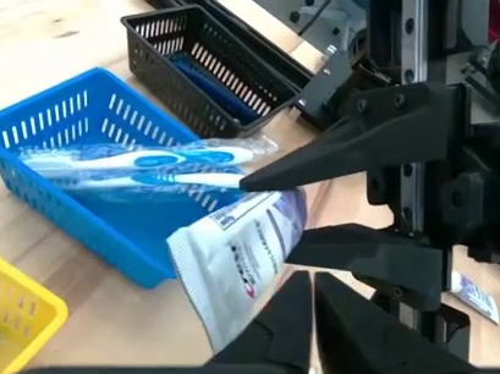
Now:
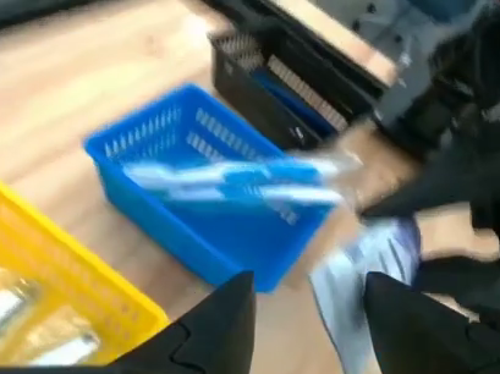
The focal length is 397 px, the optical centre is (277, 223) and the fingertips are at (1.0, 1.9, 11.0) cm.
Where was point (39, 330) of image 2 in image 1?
out of view
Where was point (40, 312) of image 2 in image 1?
out of view
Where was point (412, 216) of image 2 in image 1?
[297, 188]
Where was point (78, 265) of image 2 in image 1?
out of view
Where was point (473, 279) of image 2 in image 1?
[358, 252]
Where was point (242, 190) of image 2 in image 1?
[157, 176]
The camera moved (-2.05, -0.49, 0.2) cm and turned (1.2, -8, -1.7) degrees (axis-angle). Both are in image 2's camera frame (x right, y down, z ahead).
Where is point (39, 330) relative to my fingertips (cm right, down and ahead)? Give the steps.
Same point in image 1: out of view, so can't triangulate
Depth ≈ 23.0 cm
Right of the camera ≈ -13.9 cm
Down from the camera ≈ 6.3 cm
From the fingertips = (right, down, depth) - fingertips = (-13.9, 6.3, 23.0) - (1.0, 1.9, 11.0) = (-14.9, 4.4, 12.0) cm
Would the fingertips close on that exact spot? no
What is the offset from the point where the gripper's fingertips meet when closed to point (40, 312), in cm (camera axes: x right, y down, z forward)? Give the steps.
Same point in image 1: out of view, so can't triangulate
Depth ≈ 23.5 cm
Right of the camera = (x - centre x) × depth / focal length = (40 - 277) × 23.5 / 397 = -14.0 cm
Down from the camera = (y - centre y) × depth / focal length = (312 - 223) × 23.5 / 397 = 5.3 cm
From the fingertips = (right, down, depth) - fingertips = (-14.0, 5.3, 23.5) - (1.0, 1.9, 11.0) = (-15.0, 3.4, 12.5) cm
Would the fingertips close on that exact spot? no
